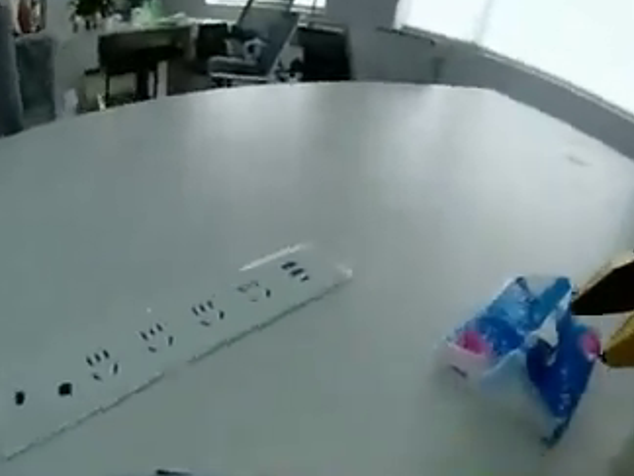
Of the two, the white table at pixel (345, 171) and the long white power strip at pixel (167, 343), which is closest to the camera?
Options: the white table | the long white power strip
the long white power strip
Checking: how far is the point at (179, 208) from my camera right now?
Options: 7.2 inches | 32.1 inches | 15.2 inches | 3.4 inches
15.2 inches
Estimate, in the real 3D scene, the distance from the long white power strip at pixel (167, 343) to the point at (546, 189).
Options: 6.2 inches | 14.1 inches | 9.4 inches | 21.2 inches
21.2 inches
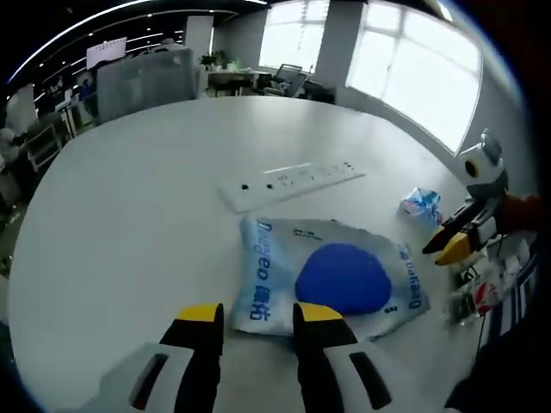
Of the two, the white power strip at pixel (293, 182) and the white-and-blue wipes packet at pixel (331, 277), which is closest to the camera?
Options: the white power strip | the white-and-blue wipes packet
the white-and-blue wipes packet
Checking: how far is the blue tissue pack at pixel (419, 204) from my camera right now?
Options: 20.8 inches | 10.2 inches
10.2 inches
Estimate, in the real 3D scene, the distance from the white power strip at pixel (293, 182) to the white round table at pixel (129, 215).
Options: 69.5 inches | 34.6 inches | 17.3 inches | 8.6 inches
8.6 inches
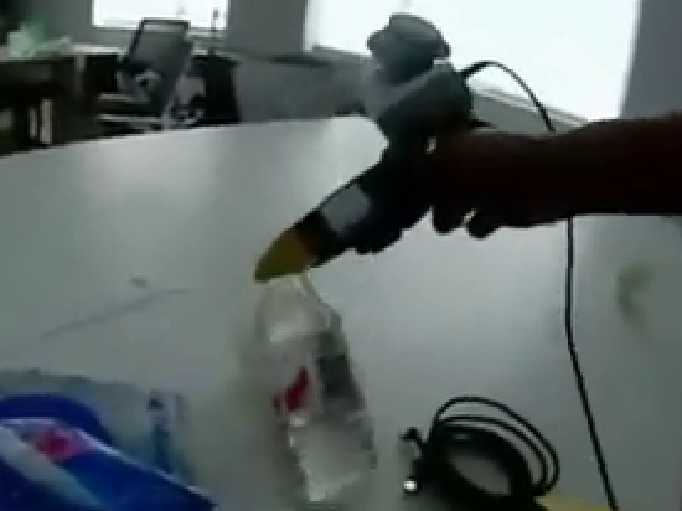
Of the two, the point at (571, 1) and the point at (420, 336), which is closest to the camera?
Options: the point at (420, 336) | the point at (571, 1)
the point at (420, 336)
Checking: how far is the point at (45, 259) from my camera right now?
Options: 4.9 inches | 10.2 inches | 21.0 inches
21.0 inches
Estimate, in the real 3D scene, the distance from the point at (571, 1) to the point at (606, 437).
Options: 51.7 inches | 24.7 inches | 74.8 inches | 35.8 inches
74.8 inches
